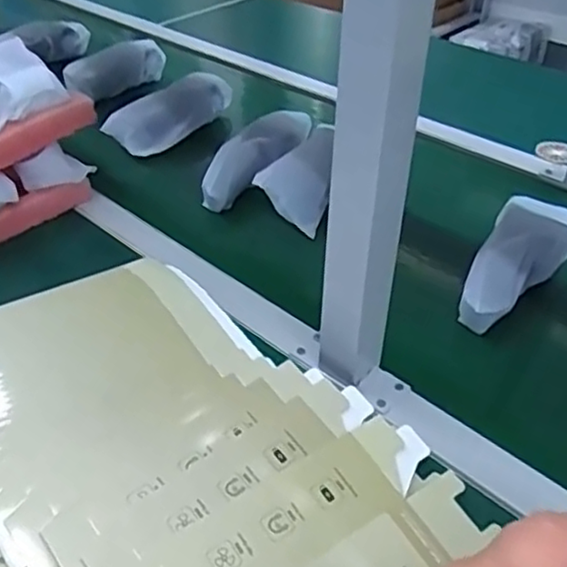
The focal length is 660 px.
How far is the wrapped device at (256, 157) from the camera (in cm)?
80.5
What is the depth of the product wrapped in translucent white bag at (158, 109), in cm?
90.9
